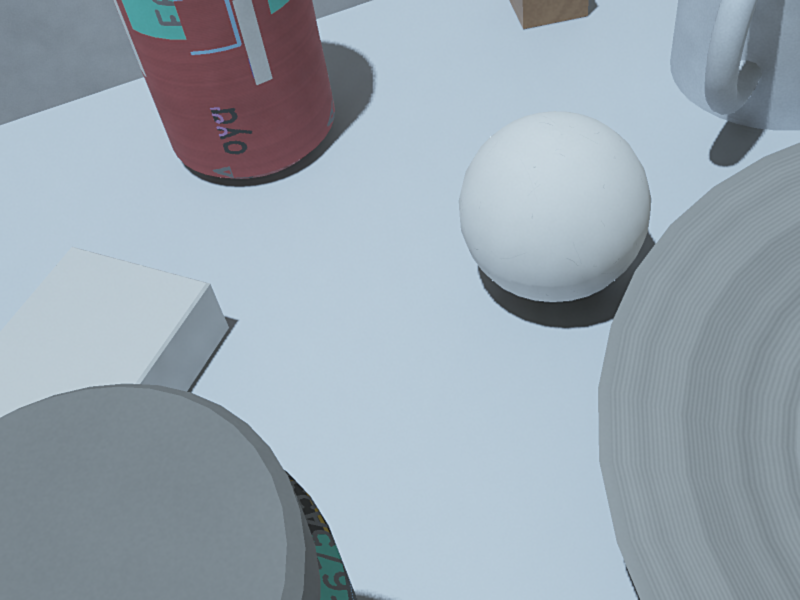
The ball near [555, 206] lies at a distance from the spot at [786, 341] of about 8 centimeters.
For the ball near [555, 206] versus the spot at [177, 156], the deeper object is the spot at [177, 156].
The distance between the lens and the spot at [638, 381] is 24 centimeters.
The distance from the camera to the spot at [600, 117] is 34 centimeters.
